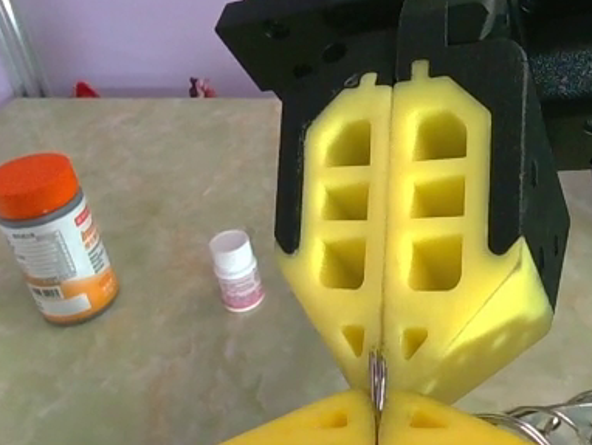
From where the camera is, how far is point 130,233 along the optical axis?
1.737 ft

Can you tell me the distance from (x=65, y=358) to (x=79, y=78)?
0.56 m

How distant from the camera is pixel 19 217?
0.39 metres

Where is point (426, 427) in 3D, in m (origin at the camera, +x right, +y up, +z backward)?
(0.017, -0.027, -0.080)

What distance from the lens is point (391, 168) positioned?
114 mm

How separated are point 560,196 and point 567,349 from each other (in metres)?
0.26

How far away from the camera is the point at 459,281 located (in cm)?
10.2

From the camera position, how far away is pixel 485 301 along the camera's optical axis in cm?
9.9

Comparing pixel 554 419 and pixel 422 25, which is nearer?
pixel 422 25

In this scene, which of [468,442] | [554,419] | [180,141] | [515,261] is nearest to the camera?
[468,442]

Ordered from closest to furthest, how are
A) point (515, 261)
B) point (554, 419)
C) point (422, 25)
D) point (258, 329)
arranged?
point (515, 261), point (422, 25), point (554, 419), point (258, 329)

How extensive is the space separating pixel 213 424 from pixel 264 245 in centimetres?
16.4

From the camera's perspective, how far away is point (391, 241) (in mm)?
110

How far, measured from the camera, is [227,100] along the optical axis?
2.454 feet

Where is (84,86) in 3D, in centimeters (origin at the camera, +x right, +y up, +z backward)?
(-29.0, 19.0, -87.3)

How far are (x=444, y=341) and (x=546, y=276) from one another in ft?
0.09

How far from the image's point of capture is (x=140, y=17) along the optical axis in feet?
2.58

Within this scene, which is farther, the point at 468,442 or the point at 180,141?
the point at 180,141

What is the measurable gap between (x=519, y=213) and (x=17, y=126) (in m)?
0.76

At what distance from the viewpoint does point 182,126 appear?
2.292ft

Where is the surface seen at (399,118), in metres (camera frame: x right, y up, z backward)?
(0.020, 0.020, -0.115)

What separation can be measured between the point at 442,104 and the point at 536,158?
0.067ft

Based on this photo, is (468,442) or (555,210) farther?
(555,210)
